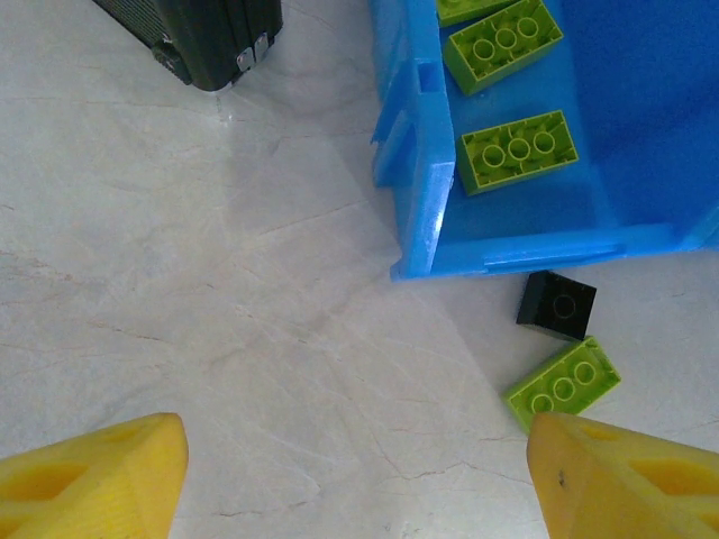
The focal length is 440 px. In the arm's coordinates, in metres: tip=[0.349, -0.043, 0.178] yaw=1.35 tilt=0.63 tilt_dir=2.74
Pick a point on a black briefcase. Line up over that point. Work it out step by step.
Black briefcase: at (208, 34)
Going straight down, the gripper lands at: (320, 378)
Error right in the picture ≈ -0.054 m
Error up in the picture ≈ 0.159 m
Picture right, in the arm's axes = (cos(yaw), sin(yaw)) = (cos(1.35), sin(1.35)) = (0.219, 0.976)
Picture up, in the arm's axes = (-sin(yaw), cos(yaw)) = (-0.976, 0.219)
Move = error right × picture right + error up × picture up = -0.054 × (0.219, 0.976) + 0.159 × (-0.976, 0.219) = (-0.167, -0.018) m
Target = tip + move = (0.349, -0.043) + (-0.167, -0.018) = (0.182, -0.061) m
Distance to move = √((-0.167)² + (-0.018)²) = 0.168 m
Lined up before moving (within 0.02 m)? 0.168 ≥ 0.02, so no
